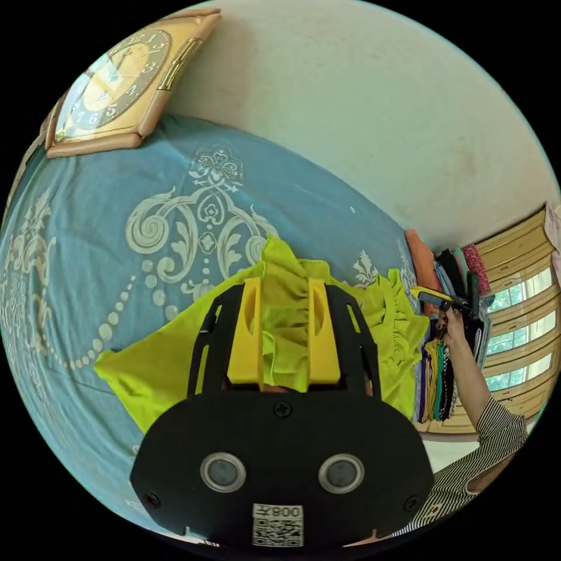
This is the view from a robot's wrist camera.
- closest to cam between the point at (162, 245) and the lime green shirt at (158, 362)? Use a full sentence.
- Comparing the point at (162, 245) and the lime green shirt at (158, 362), the smaller distance from the camera belongs to the lime green shirt at (158, 362).
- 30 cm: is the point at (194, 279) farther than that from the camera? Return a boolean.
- false
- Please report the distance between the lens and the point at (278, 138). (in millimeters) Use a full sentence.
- In this image, the depth of the point at (278, 138) is roughly 311 mm.
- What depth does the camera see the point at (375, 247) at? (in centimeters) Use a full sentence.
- From the viewpoint of this photo, the point at (375, 247) is 40.6 cm away.
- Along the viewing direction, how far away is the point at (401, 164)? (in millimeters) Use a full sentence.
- The distance from the camera to the point at (401, 164) is 344 mm.
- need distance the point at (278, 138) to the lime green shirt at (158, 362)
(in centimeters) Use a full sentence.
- The straight-line distance between the point at (278, 138) and the lime green shirt at (158, 362) is 49.5 cm.
